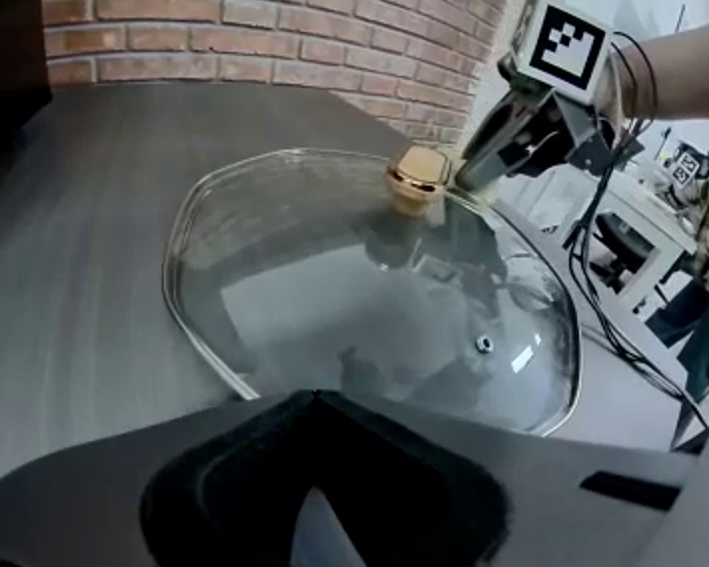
**Question:** Find the lid and give the pixel. Not visible? Then just say not visible.
**Answer:** (370, 284)

